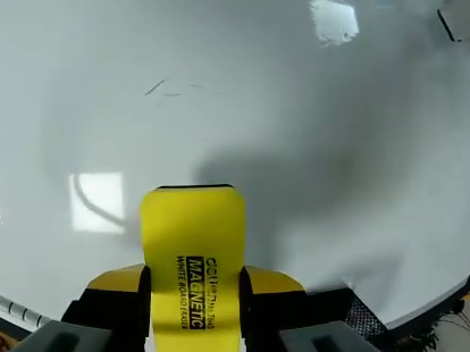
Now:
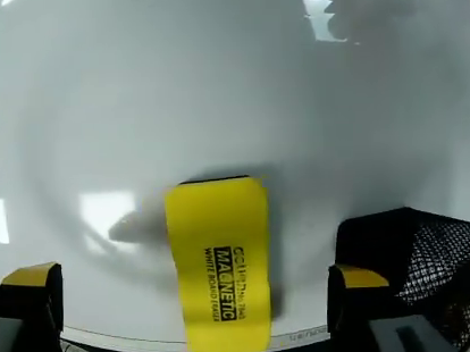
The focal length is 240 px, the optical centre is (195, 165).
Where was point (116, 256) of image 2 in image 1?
hidden
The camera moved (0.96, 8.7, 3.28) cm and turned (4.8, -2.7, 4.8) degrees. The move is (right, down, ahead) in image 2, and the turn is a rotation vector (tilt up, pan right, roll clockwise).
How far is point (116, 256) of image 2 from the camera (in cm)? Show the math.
Match in image 1: hidden, so can't triangulate
Estimated depth ≈ 14.3 cm
